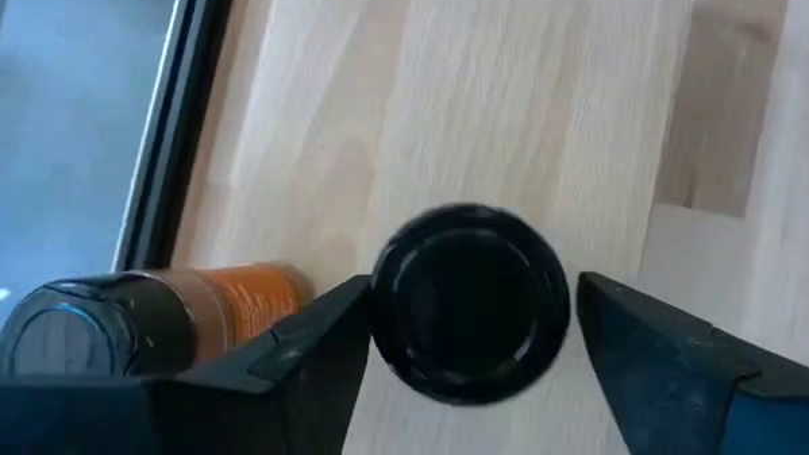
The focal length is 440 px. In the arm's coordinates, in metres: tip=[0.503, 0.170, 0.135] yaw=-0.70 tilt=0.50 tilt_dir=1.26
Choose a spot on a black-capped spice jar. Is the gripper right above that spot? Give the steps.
Black-capped spice jar: pixel (470, 304)
Going straight down, the gripper lands at: (475, 291)
Error right in the image: about 0.001 m
Error up in the image: about -0.002 m
Image right, in the arm's axes = (cos(yaw), sin(yaw)) = (cos(-0.70), sin(-0.70)) = (0.765, -0.644)
Image up, in the arm's axes = (-sin(yaw), cos(yaw)) = (0.644, 0.765)
Move = error right * image right + error up * image up = 0.001 * (0.765, -0.644) + (-0.002) * (0.644, 0.765) = (-0.001, -0.002) m
Goal = tip + move = (0.503, 0.170) + (-0.001, -0.002) = (0.502, 0.168) m
Distance to move = sqrt((-0.001)^2 + (-0.002)^2) = 0.002 m
Lined up (within 0.02 m)? 0.002 < 0.02, so yes
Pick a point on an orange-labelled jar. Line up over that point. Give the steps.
Orange-labelled jar: pixel (135, 322)
Going straight down, the gripper lands at: (475, 291)
Error right in the image: about -0.088 m
Error up in the image: about -0.009 m
Image right, in the arm's axes = (cos(yaw), sin(yaw)) = (cos(-0.70), sin(-0.70)) = (0.765, -0.644)
Image up, in the arm's axes = (-sin(yaw), cos(yaw)) = (0.644, 0.765)
Move = error right * image right + error up * image up = -0.088 * (0.765, -0.644) + (-0.009) * (0.644, 0.765) = (-0.073, 0.050) m
Goal = tip + move = (0.503, 0.170) + (-0.073, 0.050) = (0.430, 0.220) m
Distance to move = sqrt((-0.073)^2 + 0.050^2) = 0.088 m
Lined up before moving (within 0.02 m)? 0.088 >= 0.02, so no
